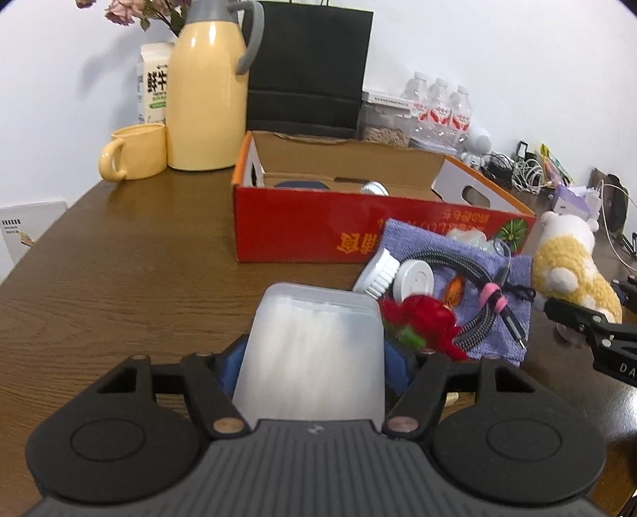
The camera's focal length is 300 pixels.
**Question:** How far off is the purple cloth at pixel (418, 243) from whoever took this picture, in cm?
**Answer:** It's about 23.3 centimetres away.

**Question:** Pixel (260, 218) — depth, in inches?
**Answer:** Its depth is about 8.9 inches.

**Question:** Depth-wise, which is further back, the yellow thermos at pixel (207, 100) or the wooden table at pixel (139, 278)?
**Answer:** I think the yellow thermos.

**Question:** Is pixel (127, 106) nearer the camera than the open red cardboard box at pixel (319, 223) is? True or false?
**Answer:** false

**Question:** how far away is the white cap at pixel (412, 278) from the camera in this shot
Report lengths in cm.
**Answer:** It's 20.9 centimetres away.

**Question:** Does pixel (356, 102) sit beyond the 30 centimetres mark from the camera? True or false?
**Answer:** true

